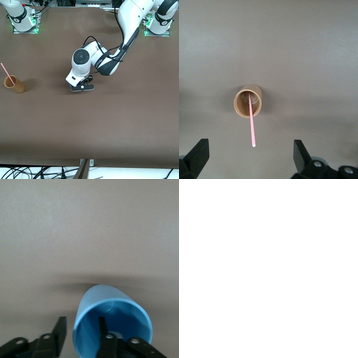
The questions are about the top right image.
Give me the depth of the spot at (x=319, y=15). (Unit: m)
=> 0.481 m
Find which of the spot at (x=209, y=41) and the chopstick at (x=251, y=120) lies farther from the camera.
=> The spot at (x=209, y=41)
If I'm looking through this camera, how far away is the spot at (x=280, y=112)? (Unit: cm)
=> 53.9 cm
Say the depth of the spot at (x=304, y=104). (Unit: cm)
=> 53.6 cm
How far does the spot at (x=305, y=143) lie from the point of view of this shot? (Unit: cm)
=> 56.5 cm
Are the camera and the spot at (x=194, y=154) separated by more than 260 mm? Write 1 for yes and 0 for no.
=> 0
